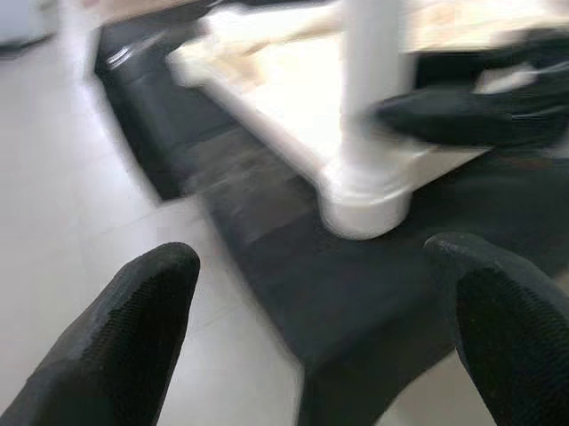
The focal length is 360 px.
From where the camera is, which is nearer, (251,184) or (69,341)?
(69,341)

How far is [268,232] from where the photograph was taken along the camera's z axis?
0.272 metres

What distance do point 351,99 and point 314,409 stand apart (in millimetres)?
186

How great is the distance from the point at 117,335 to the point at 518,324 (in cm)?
7.2

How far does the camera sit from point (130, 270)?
77 mm

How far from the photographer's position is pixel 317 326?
220mm

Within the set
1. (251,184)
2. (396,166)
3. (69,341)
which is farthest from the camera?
(251,184)

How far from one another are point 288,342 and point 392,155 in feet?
0.408

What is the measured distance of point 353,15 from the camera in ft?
0.544

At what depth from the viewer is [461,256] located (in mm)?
82

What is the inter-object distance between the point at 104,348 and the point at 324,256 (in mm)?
196

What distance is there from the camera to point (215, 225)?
29.2 cm

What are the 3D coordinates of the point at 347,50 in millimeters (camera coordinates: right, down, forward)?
(29, -78, 173)

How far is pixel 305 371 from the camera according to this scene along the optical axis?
0.697 ft

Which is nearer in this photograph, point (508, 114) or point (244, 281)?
point (508, 114)

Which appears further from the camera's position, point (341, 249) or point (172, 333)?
point (341, 249)

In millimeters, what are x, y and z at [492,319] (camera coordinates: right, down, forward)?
(41, 21, 73)

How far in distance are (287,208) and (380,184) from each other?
9.1 cm

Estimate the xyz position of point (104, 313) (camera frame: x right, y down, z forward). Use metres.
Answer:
(-0.033, 0.018, 0.065)

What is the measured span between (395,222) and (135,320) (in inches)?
7.71

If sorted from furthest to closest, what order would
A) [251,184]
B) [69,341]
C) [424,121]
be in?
[251,184] > [424,121] > [69,341]

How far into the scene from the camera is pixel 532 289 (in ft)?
0.214

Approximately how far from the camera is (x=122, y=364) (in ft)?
0.207
